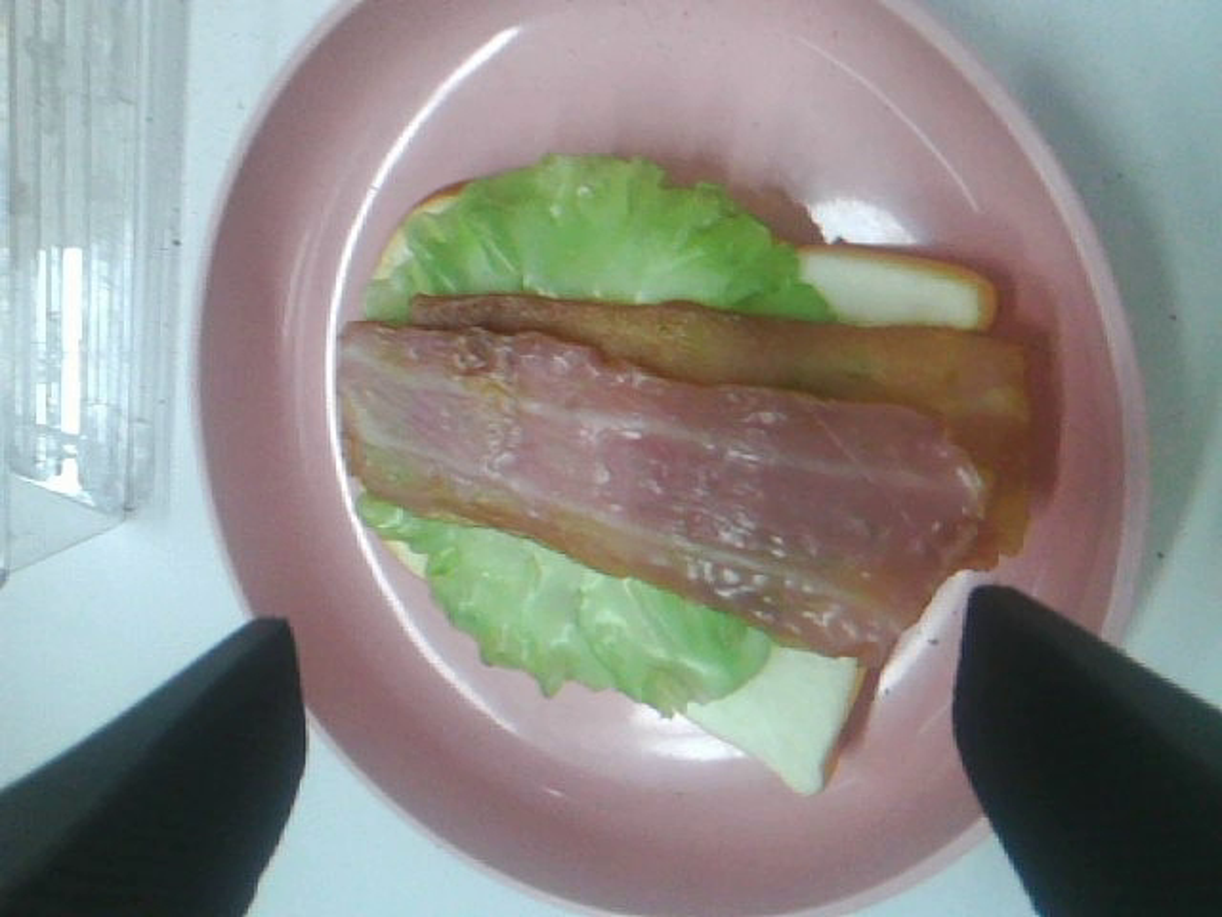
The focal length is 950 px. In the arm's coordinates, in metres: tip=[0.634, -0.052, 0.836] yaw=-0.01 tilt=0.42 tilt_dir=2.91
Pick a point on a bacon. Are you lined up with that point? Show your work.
Bacon: pixel (812, 516)
Spot straight below the gripper: (742, 503)
Offset right in the picture ≈ 0.013 m
Offset up in the picture ≈ -0.001 m
Picture right, in the arm's axes = (cos(yaw), sin(yaw)) = (cos(-0.01), sin(-0.01)) = (1.000, -0.010)
Picture up, in the arm's axes = (-sin(yaw), cos(yaw)) = (0.010, 1.000)
Move = offset right × picture right + offset up × picture up = 0.013 × (1.000, -0.010) + (-0.001) × (0.010, 1.000) = (0.013, -0.001) m
New position = tip + move = (0.634, -0.052) + (0.013, -0.001) = (0.647, -0.053) m
Distance to move = √(0.013² + (-0.001)²) = 0.013 m
Lined up (within 0.02 m)? 0.013 < 0.02, so yes
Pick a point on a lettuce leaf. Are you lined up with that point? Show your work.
Lettuce leaf: pixel (583, 228)
Spot straight below the gripper: (742, 503)
Offset right in the picture ≈ -0.038 m
Offset up in the picture ≈ 0.048 m
Picture right, in the arm's axes = (cos(yaw), sin(yaw)) = (cos(-0.01), sin(-0.01)) = (1.000, -0.010)
Picture up, in the arm's axes = (-sin(yaw), cos(yaw)) = (0.010, 1.000)
Move = offset right × picture right + offset up × picture up = -0.038 × (1.000, -0.010) + 0.048 × (0.010, 1.000) = (-0.038, 0.048) m
New position = tip + move = (0.634, -0.052) + (-0.038, 0.048) = (0.596, -0.004) m
Distance to move = √((-0.038)² + 0.048²) = 0.061 m
Lined up (within 0.02 m)? 0.061 ≥ 0.02, so no
